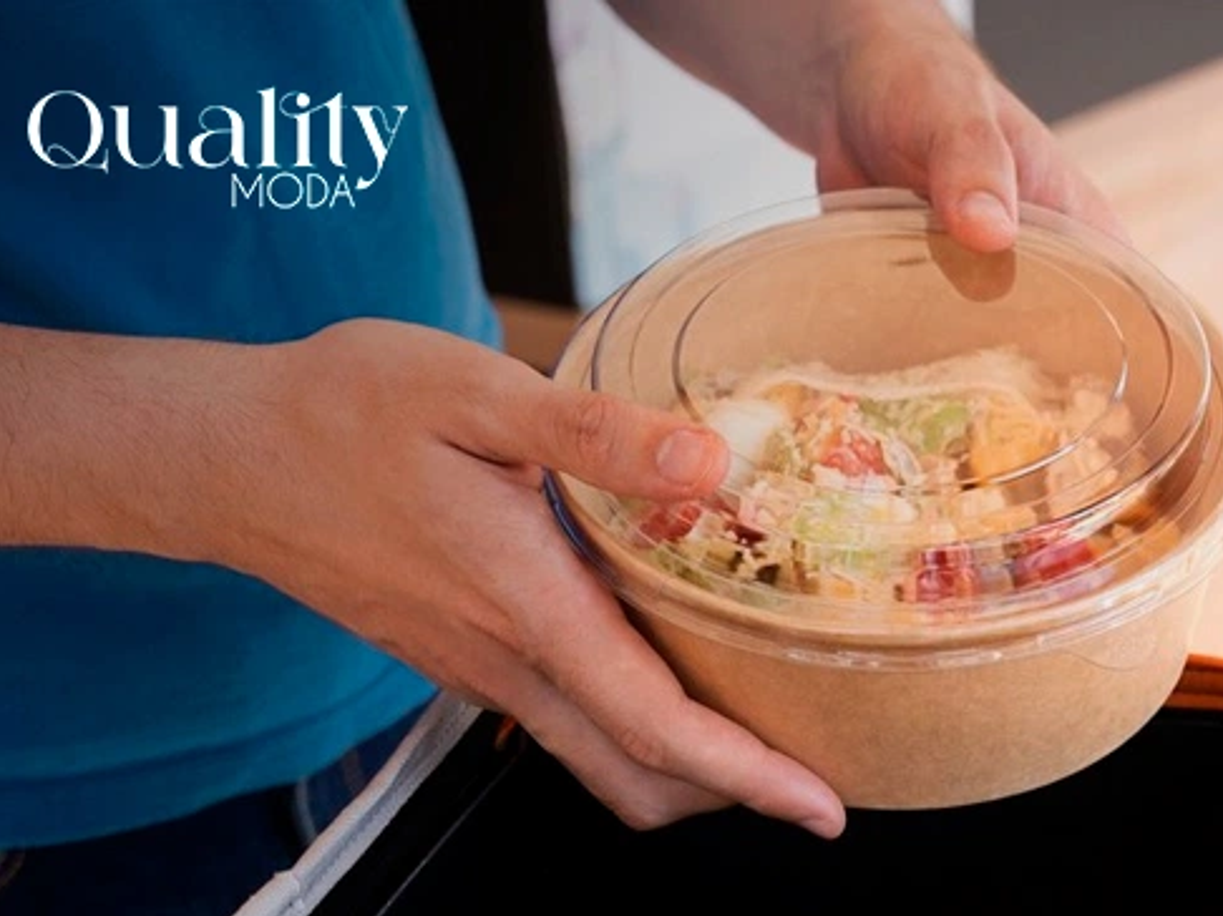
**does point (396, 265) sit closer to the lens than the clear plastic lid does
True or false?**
false

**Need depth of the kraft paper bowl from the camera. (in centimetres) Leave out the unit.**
58.1

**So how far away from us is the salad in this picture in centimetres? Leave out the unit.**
62.2

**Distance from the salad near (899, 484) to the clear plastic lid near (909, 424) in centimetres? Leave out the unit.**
2.6

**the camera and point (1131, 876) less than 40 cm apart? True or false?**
false

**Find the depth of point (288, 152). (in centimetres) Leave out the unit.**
73.6

